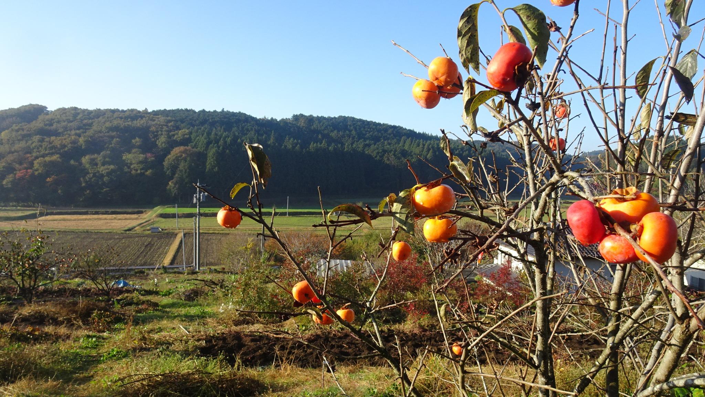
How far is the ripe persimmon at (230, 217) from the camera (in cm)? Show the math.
Edges: (216, 217), (241, 217)
Physical span ≈ 8.6 cm
Span in pixels = 241 - 216 = 25 px
Focal length ≈ 390 px
Depth = focal length * physical span / span in pixels = 390 * 8.6 / 25 = 134.2 cm
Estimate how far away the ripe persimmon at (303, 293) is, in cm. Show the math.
Edges: (296, 283), (308, 302)
Physical span ≈ 9.6 cm
Span in pixels = sqrt((308 - 296)^2 + (302 - 283)^2) = 22 px
Depth = focal length * physical span / span in pixels = 390 * 9.6 / 22 = 170.2 cm
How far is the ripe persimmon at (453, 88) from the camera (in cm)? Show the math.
Edges: (440, 96), (461, 76)
Physical span ≈ 7.4 cm
Span in pixels = sqrt((461 - 440)^2 + (96 - 76)^2) = 29 px
Depth = focal length * physical span / span in pixels = 390 * 7.4 / 29 = 99.5 cm
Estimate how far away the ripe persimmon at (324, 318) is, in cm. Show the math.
Edges: (312, 320), (333, 320)
Physical span ≈ 9.2 cm
Span in pixels = 333 - 312 = 21 px
Depth = focal length * physical span / span in pixels = 390 * 9.2 / 21 = 170.9 cm
